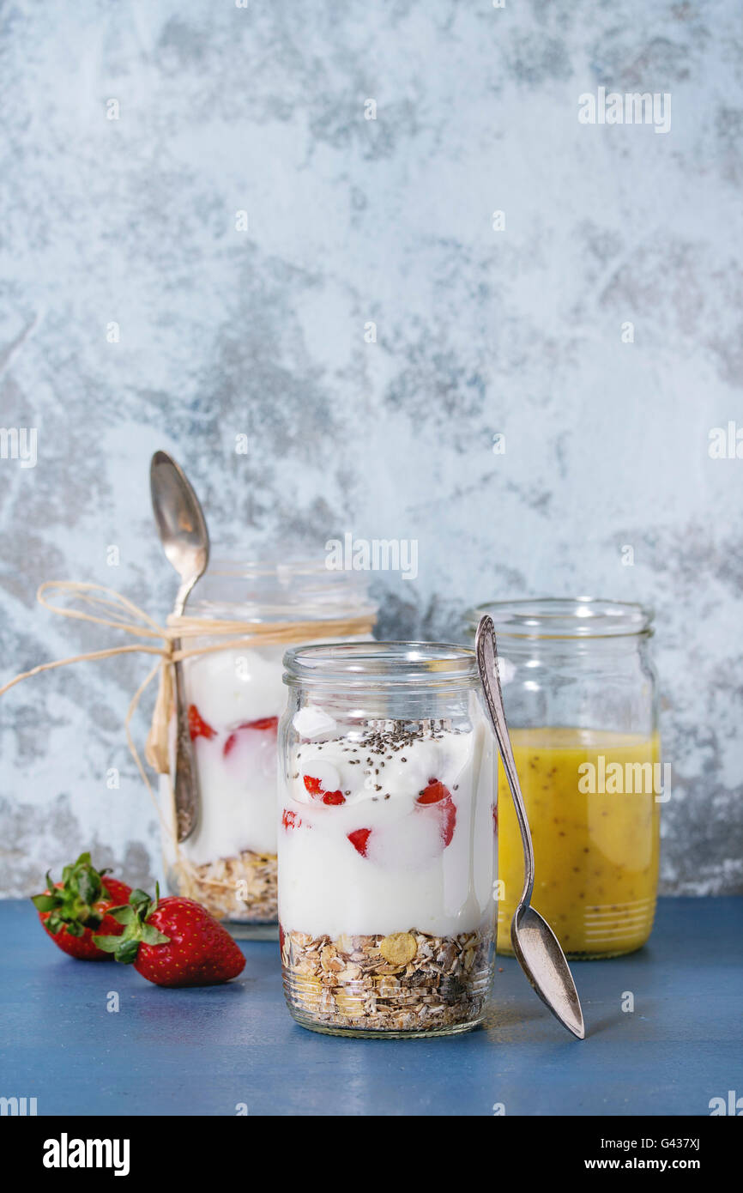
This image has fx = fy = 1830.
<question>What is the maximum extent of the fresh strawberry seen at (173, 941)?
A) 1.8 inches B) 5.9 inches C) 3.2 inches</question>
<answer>A)</answer>
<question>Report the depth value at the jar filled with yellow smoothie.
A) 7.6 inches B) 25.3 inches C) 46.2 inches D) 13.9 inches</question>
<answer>B)</answer>
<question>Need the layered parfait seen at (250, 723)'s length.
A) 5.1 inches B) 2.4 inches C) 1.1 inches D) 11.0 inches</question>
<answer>A)</answer>
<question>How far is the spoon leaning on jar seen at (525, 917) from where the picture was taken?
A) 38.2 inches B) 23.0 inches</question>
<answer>B)</answer>
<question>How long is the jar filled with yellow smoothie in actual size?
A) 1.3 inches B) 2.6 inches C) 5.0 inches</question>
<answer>C)</answer>
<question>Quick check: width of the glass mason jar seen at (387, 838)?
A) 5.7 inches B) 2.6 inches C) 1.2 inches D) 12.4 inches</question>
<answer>B)</answer>
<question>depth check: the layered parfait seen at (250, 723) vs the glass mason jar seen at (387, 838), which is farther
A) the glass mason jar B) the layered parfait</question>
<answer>B)</answer>
